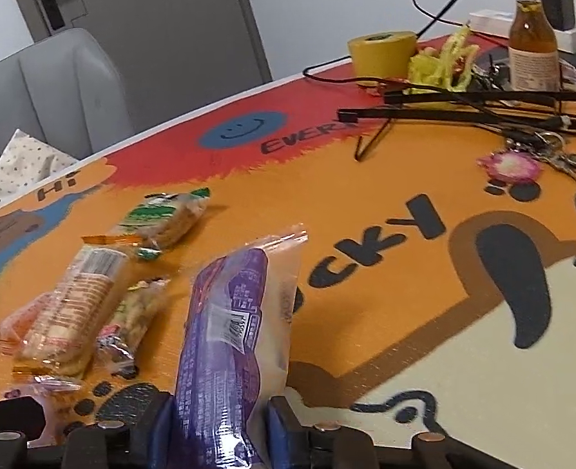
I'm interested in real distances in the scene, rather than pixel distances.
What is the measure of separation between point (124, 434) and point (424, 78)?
1.434 ft

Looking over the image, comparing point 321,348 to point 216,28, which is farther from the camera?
point 216,28

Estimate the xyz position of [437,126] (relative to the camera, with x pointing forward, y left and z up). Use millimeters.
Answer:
(402, -132, 95)

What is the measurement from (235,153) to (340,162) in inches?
4.40

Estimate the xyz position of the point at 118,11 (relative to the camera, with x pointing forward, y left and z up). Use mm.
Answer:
(1714, 645, 920)

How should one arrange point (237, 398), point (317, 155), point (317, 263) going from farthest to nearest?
point (317, 155) → point (317, 263) → point (237, 398)

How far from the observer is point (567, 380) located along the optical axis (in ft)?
0.577

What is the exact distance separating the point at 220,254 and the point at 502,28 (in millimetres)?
585

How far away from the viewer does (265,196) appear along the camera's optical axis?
1.188 ft

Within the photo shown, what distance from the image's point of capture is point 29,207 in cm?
48.3

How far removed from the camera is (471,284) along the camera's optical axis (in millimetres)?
237

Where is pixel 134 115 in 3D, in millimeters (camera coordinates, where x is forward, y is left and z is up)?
(982, 323, 262)

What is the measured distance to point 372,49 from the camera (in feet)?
1.640

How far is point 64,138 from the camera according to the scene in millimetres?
1035

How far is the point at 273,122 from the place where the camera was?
49.3 centimetres

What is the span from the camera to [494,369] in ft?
0.627

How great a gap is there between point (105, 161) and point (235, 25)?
1632 mm

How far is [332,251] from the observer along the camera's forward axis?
0.286m

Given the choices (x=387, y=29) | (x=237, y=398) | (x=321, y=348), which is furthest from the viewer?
(x=387, y=29)

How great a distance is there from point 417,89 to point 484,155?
13.4cm

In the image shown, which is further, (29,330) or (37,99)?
(37,99)

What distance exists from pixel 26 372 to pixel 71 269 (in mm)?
67

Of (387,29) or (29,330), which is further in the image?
(387,29)
